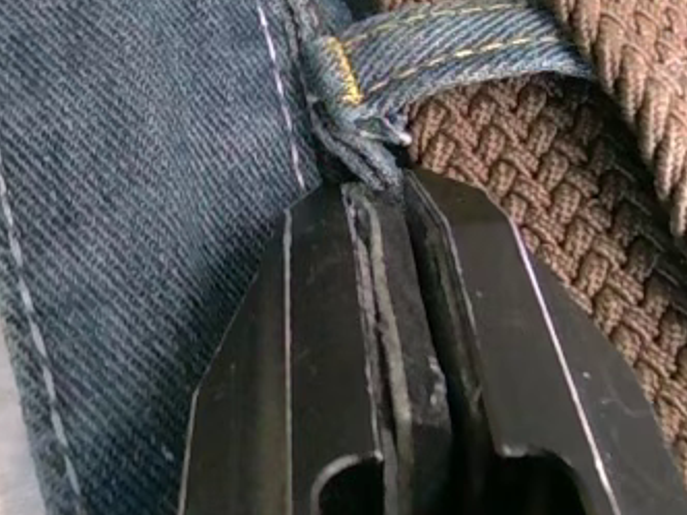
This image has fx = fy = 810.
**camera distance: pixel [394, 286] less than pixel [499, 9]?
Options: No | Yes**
Yes

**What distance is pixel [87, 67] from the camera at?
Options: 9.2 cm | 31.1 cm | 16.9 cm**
9.2 cm

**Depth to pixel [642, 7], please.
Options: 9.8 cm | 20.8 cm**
9.8 cm

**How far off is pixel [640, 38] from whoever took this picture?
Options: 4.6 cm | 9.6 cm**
9.6 cm

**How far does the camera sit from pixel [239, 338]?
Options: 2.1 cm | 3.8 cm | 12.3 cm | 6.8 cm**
6.8 cm

